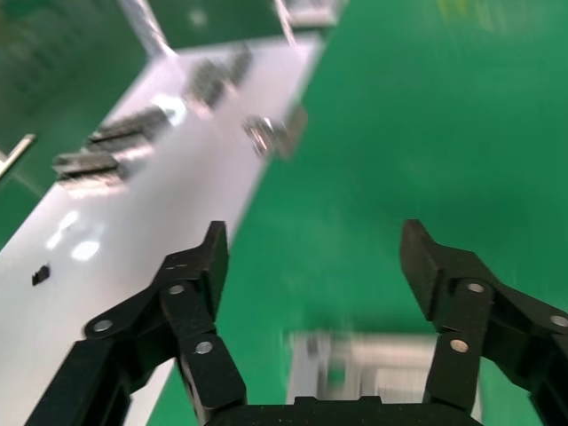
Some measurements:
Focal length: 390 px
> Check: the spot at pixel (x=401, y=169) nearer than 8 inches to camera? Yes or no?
no
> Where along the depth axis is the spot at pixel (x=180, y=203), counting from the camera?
21.8 inches
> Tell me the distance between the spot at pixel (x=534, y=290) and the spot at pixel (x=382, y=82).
10.6 inches
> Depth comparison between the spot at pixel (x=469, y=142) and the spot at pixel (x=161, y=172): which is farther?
the spot at pixel (x=161, y=172)
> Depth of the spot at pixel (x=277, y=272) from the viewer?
13.6 inches
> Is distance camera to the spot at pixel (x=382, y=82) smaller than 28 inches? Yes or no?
yes
